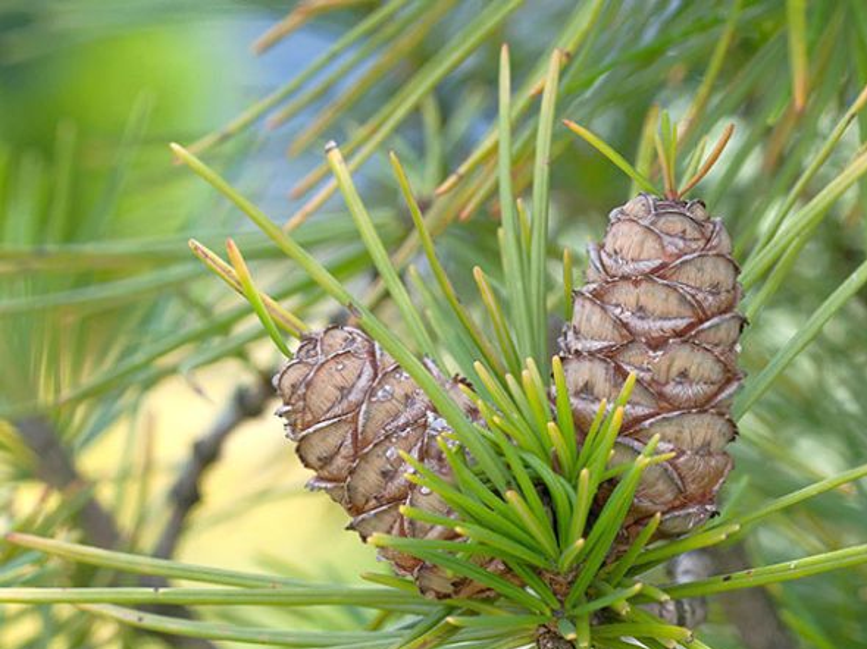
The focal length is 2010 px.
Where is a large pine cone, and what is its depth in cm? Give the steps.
Position in the image: (664, 348)
Edges: (650, 196), (676, 533)
Span in pixels = √((676 - 650)² + (533 - 196)²) = 338 px
Physical span ≈ 6.2 cm
Distance = focal length · physical span / span in pixels = 2010 · 6.2 / 338 = 36.9 cm
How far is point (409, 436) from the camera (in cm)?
37.0
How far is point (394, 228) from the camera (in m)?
0.515
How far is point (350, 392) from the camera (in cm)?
36.8
